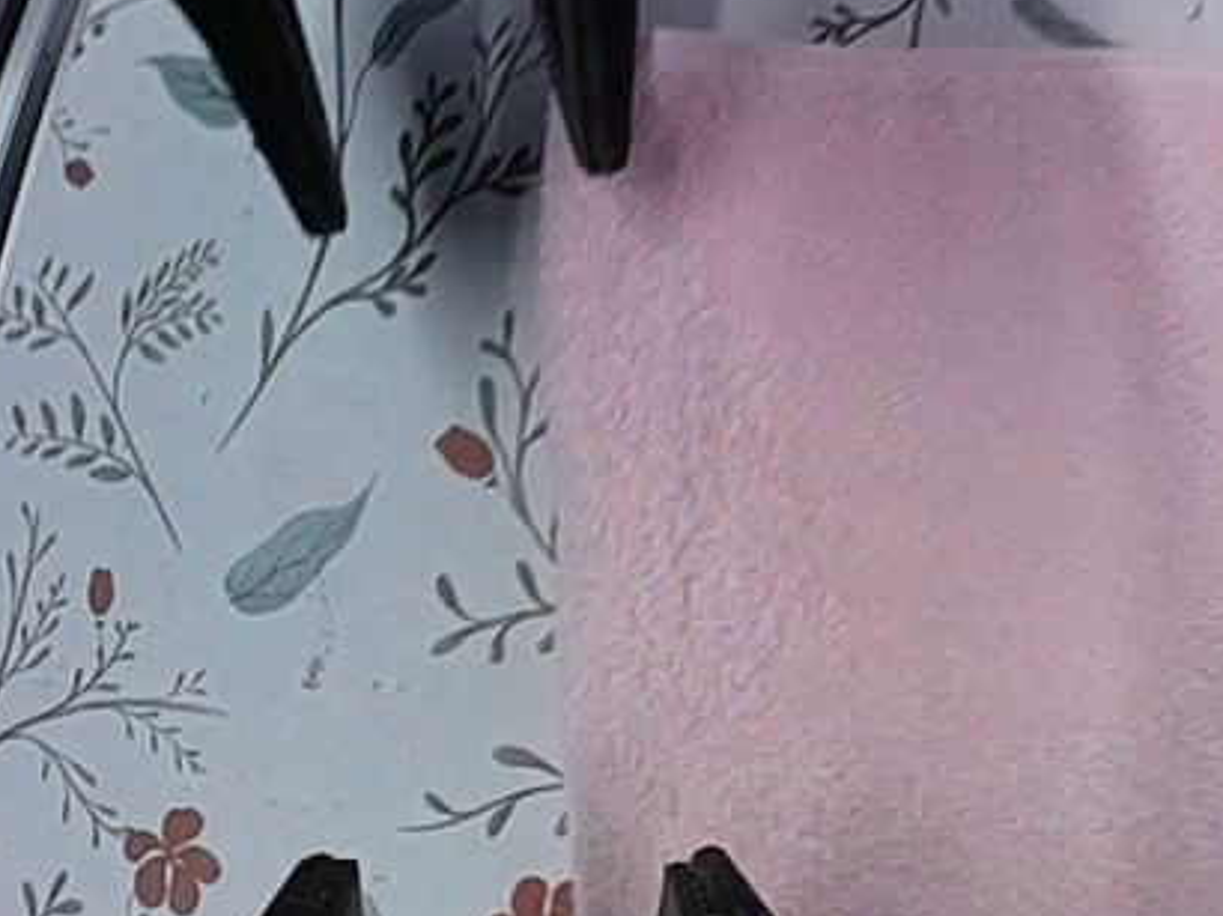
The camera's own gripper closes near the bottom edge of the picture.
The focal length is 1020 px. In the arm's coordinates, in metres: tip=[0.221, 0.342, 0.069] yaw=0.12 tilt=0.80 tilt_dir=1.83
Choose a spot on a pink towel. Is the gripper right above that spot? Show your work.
Pink towel: at (1000, 413)
Spot straight below the gripper: (559, 841)
Gap right in the picture ≈ 0.071 m
Gap up in the picture ≈ 0.059 m
Picture right, in the arm's axes = (cos(yaw), sin(yaw)) = (cos(0.12), sin(0.12)) = (0.993, 0.120)
Picture up, in the arm's axes = (-sin(yaw), cos(yaw)) = (-0.120, 0.993)
Move = gap right · picture right + gap up · picture up = 0.071 · (0.993, 0.120) + 0.059 · (-0.120, 0.993) = (0.063, 0.067) m
New position = tip + move = (0.221, 0.342) + (0.063, 0.067) = (0.284, 0.409) m
Distance to move = √(0.063² + 0.067²) = 0.092 m
Lined up (within 0.02 m)? 0.092 ≥ 0.02, so no
